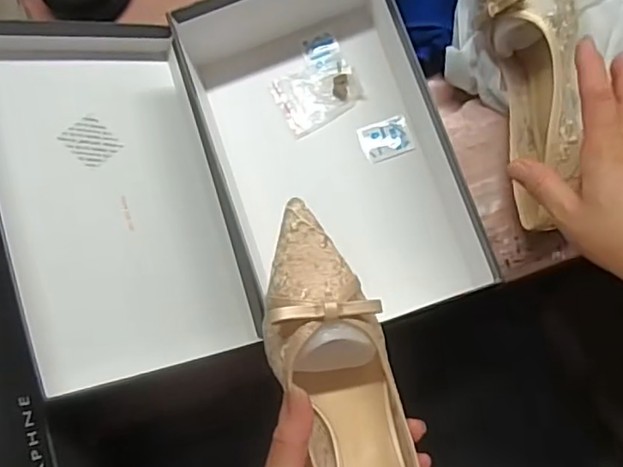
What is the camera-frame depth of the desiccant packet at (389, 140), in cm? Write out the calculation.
Edges: (361, 149), (409, 132)
True size across the view ≈ 4.7 cm
Size in pixels = √((409 − 361)² + (149 − 132)²) = 51 px
Focal length ≈ 590 px
Distance = focal length × true size ÷ size in pixels = 590 × 4.7 ÷ 51 = 54.4 cm
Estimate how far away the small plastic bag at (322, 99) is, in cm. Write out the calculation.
Edges: (281, 113), (354, 75)
True size across the view ≈ 7.7 cm
Size in pixels = √((354 − 281)² + (113 − 75)²) = 82 px
Distance = focal length × true size ÷ size in pixels = 590 × 7.7 ÷ 82 = 55.4 cm
